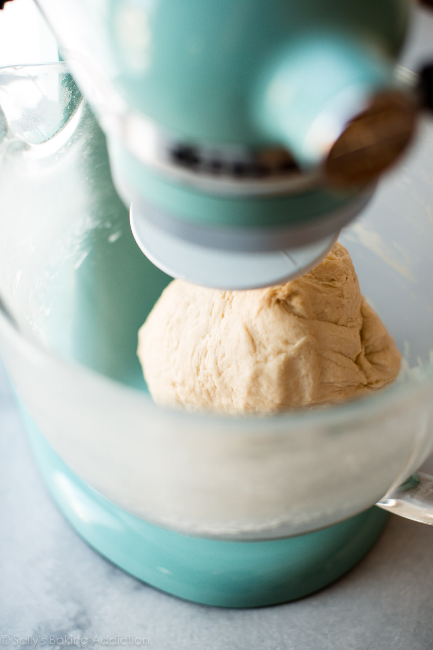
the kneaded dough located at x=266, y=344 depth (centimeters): 53.5
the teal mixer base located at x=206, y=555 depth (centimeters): 54.7
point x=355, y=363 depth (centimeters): 56.3
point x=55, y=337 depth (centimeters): 59.9
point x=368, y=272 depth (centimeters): 66.0
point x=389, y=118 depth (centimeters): 33.6
